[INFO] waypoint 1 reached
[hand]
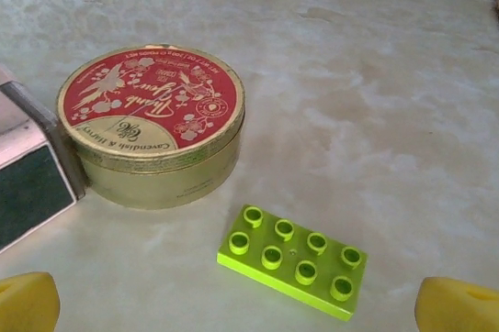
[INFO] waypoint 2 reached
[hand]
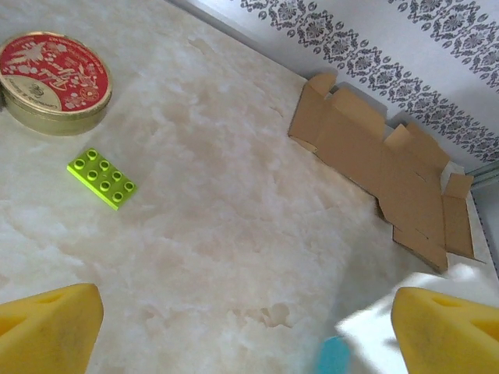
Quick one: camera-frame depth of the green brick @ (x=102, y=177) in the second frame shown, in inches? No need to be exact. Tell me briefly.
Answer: Roughly 12 inches.
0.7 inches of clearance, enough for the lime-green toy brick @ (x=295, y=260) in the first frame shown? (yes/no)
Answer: No
